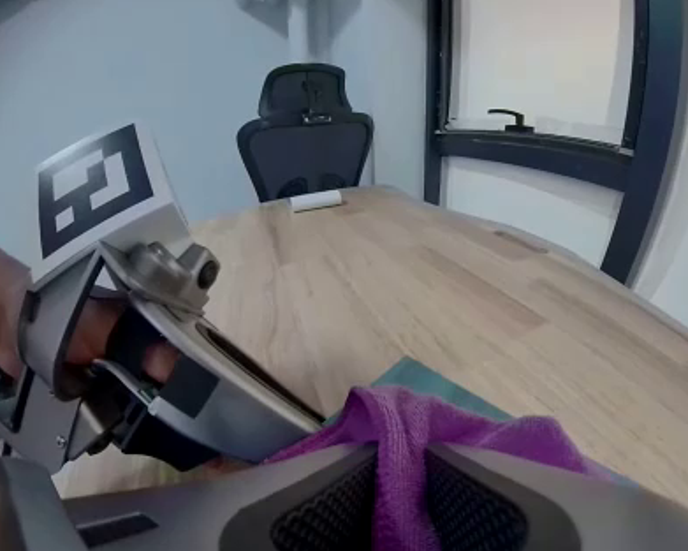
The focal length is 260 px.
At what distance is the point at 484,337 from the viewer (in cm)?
20.9

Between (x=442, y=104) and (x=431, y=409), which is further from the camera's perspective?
(x=442, y=104)

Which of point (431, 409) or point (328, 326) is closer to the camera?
point (431, 409)

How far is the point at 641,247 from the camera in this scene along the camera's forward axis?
0.354 metres

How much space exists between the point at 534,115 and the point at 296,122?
29.59 inches

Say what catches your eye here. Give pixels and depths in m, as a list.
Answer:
- soft purple cloth (403, 488): 0.081 m

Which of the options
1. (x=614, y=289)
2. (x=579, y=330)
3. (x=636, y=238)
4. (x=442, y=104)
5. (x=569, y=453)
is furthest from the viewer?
(x=442, y=104)

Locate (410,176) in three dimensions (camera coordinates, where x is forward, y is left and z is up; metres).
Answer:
(1.148, -0.282, 0.446)

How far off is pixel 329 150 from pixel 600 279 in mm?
953

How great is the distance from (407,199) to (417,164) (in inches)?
20.79

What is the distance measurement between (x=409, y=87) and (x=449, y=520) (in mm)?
1270

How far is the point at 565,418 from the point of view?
122mm

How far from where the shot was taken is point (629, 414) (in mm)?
103

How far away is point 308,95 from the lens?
84.9 cm

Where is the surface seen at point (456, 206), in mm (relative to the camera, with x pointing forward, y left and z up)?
(1102, -482, 316)

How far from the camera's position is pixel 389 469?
0.280 ft

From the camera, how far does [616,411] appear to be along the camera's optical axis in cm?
11.0

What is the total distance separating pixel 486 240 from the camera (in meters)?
0.408
